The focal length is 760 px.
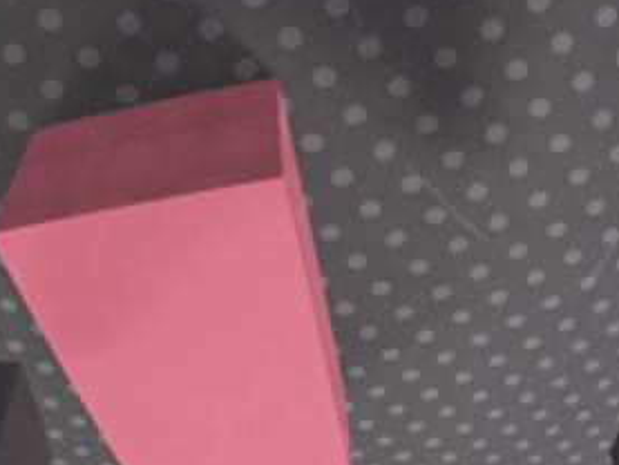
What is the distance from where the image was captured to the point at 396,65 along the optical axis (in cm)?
11.5

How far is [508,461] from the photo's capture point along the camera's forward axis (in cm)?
18.5

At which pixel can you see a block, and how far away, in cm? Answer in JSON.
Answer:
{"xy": [186, 298], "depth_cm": 10.6}

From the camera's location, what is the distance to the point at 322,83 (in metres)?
0.117

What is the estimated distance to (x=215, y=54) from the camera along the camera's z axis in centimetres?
11.3

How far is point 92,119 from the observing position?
116 mm

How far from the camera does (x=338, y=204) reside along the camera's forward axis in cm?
13.1

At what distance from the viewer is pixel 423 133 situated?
0.123 m

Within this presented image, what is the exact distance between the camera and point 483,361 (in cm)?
15.9
